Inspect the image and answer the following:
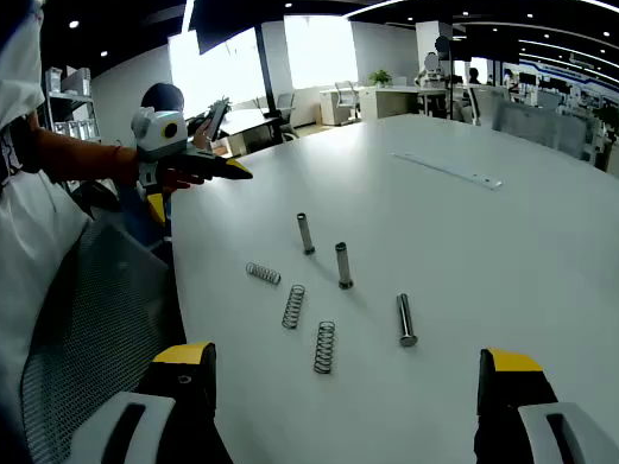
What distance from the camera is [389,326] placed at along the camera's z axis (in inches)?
8.86

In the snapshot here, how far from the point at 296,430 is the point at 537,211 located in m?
0.491

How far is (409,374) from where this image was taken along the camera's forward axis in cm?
17.9

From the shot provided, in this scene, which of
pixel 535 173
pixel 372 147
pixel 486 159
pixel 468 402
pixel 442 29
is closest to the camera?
pixel 468 402

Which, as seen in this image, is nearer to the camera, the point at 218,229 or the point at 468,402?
the point at 468,402

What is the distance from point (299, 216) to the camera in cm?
31.6

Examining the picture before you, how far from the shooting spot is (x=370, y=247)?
1.085 ft

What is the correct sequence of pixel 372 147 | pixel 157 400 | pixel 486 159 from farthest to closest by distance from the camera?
pixel 372 147 > pixel 486 159 > pixel 157 400

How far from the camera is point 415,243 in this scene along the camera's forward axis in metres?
0.318

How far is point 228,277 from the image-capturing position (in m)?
0.333

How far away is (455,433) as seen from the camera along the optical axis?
0.122 meters

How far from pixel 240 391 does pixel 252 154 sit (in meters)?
0.792

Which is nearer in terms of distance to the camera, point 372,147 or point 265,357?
point 265,357

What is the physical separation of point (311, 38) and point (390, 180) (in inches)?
194.49

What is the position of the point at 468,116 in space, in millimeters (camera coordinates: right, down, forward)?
(2655, -1998, 3351)

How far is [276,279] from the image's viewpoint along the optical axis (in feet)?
1.008

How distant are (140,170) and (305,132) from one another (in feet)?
14.359

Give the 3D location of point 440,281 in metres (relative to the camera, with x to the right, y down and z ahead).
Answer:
(0.147, 0.058, 0.256)

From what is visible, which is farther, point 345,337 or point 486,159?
point 486,159

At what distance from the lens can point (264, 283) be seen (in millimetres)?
311

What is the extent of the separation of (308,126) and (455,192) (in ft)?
15.874

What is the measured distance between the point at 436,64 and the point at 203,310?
15.476 ft

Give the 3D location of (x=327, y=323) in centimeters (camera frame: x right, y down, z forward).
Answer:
(1.7, 9.3, 24.4)
